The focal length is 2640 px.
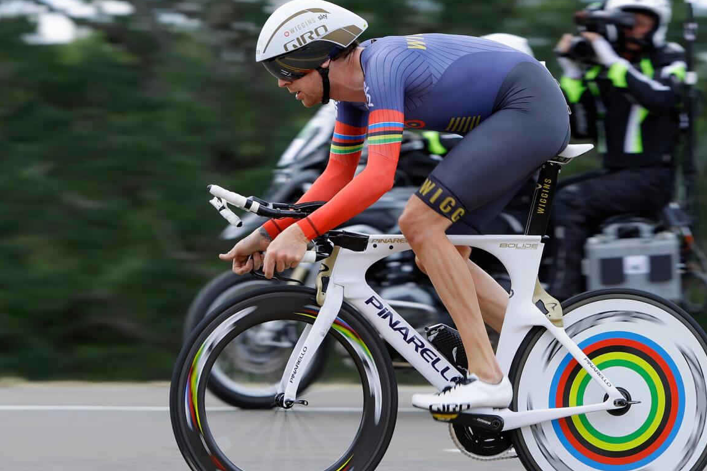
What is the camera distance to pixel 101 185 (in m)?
19.4

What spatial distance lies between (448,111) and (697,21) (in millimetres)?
10234

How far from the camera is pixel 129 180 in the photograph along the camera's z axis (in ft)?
63.7

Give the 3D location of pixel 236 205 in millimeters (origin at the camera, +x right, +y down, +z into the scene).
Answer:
(-415, -107, 9362)

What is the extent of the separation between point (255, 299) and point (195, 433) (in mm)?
526

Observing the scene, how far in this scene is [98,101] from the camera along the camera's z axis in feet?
63.7

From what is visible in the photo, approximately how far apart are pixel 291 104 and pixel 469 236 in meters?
10.1

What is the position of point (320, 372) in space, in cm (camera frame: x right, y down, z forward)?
(-14, 58, 1109)

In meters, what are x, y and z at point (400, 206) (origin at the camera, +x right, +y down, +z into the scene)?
(0.27, -0.17, 15.18)

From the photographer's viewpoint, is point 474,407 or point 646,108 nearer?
point 474,407

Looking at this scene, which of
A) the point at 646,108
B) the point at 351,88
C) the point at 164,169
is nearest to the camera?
the point at 351,88

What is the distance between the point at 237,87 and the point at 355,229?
5003 mm

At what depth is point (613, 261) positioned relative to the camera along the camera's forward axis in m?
15.2

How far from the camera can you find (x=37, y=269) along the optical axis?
19117 millimetres

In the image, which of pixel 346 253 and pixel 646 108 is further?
pixel 646 108

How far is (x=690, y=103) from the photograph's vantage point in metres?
15.6

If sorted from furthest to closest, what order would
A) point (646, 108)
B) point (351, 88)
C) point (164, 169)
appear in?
point (164, 169)
point (646, 108)
point (351, 88)

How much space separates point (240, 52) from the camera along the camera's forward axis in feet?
65.1

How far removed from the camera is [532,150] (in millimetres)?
9335

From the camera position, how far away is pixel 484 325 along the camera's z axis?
31.4ft

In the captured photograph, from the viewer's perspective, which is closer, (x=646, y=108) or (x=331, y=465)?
(x=331, y=465)

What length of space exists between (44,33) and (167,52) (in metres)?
0.96

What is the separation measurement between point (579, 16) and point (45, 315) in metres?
5.45
